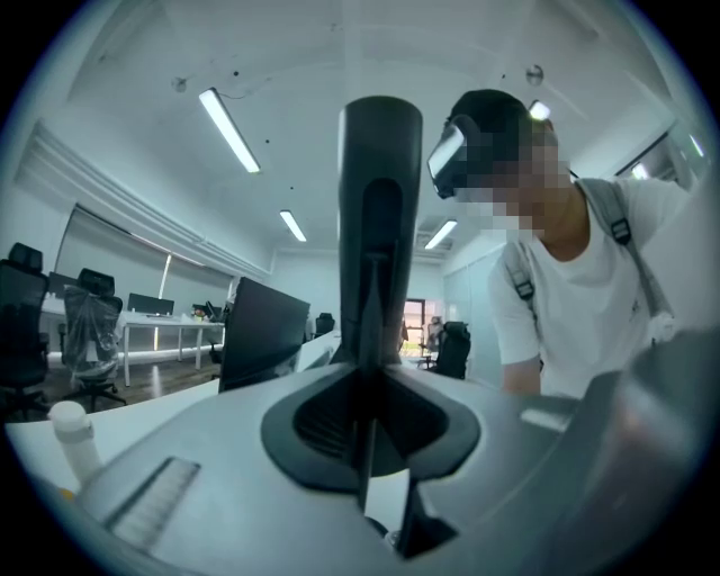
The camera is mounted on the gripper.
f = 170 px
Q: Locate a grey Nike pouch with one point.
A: This photo doesn't show any grey Nike pouch.
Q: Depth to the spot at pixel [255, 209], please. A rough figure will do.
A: 11 feet.
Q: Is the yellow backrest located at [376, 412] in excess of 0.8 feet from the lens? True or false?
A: I don't see a yellow backrest.
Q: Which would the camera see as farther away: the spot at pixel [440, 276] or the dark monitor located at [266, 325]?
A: The more distant is the spot at pixel [440, 276].
